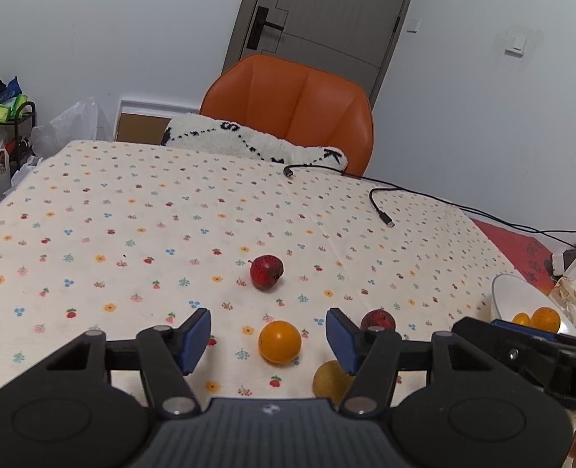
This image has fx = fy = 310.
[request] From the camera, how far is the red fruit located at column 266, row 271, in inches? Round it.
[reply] 9 in
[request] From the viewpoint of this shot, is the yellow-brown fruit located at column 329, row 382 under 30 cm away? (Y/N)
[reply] Y
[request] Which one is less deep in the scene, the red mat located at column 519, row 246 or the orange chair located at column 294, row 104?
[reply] the red mat
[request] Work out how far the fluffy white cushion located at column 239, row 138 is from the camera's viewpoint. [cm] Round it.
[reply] 74 cm
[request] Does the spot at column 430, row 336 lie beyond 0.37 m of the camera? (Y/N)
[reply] N
